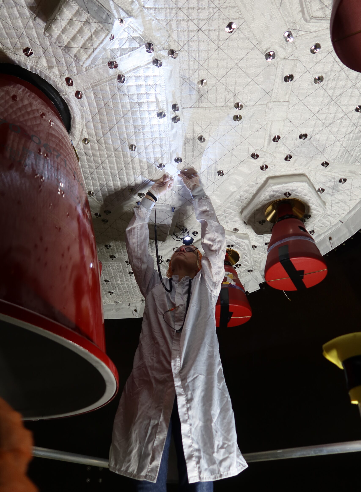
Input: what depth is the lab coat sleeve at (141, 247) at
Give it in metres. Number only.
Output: 2.67
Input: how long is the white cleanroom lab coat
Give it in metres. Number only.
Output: 1.32
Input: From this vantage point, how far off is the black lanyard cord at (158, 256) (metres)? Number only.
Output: 2.71
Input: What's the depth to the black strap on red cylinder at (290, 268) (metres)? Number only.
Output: 2.61
